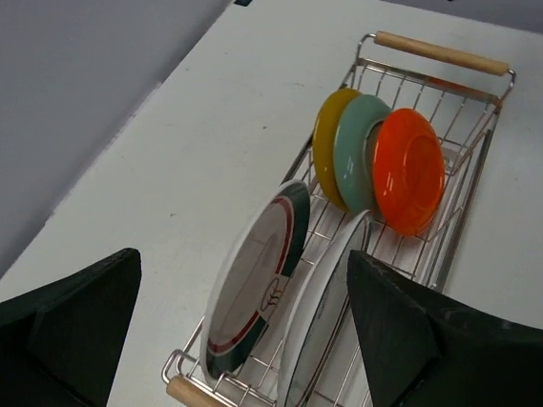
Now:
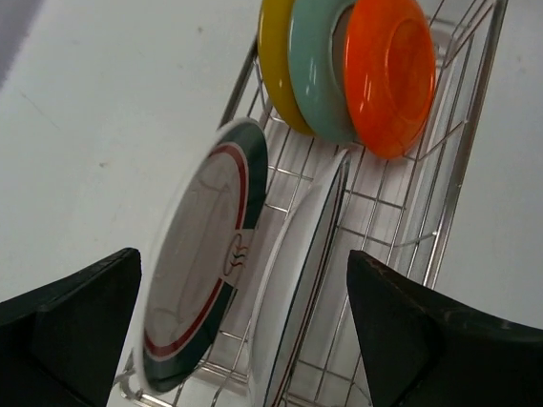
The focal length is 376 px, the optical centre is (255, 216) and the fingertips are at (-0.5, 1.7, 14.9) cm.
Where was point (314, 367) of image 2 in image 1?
[329, 400]
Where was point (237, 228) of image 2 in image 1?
[276, 272]
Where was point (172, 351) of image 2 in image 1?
[218, 352]
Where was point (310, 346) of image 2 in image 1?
[326, 384]
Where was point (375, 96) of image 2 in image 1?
[395, 186]
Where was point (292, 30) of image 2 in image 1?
[338, 133]
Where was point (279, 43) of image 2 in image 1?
[327, 140]
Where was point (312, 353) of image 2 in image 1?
[328, 389]
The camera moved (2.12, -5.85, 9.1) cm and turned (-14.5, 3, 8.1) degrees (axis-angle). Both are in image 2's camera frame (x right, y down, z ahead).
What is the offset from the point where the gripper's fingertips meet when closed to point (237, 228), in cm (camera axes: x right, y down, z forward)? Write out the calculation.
In image 1: (276, 272)
Lens distortion: small
With the camera's turn undone = (276, 272) rotated by (14.5, -3, -8.1) degrees = (257, 174)
Disparity in y = 174 - 228 = -54 px
Pixels from centre = 174 - 216 = -42 px
Depth = (focal length × move down - pixels from centre × move ahead) / disparity = (376 × (-5.85) - (-42) × 9.1) / (-54) = (-2199.6 - (-382.2)) / (-54) = -1817.4 / (-54) = 33.7 cm
Right of the camera = (x - centre x) × depth / focal length = (237 - 255) × 33.7 / 376 = -1.6 cm
Down from the camera = (y - centre y) × depth / focal length = (228 - 216) × 33.7 / 376 = 1.1 cm
From the fingertips = (right, down, depth) - fingertips = (-1.6, 1.1, 33.7) - (-0.5, 1.7, 14.9) = (-1.1, -0.6, 18.8) cm
Between the fingers? no
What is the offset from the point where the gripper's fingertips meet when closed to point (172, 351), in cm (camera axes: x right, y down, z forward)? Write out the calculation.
In image 1: (218, 352)
Lens distortion: small
With the camera's turn undone = (218, 352) rotated by (14.5, -3, -8.1) degrees = (213, 257)
Disparity in y = 257 - 351 = -94 px
Pixels from centre = 257 - 216 = 41 px
Depth = (focal length × move down - pixels from centre × move ahead) / disparity = (376 × (-5.85) - 41 × 9.1) / (-94) = (-2199.6 - 373.1) / (-94) = -2572.7 / (-94) = 27.4 cm
Right of the camera = (x - centre x) × depth / focal length = (172 - 255) × 27.4 / 376 = -6.0 cm
Down from the camera = (y - centre y) × depth / focal length = (351 - 216) × 27.4 / 376 = 9.8 cm
From the fingertips = (right, down, depth) - fingertips = (-6.0, 9.8, 27.4) - (-0.5, 1.7, 14.9) = (-5.5, 8.1, 12.5) cm
Between the fingers? no
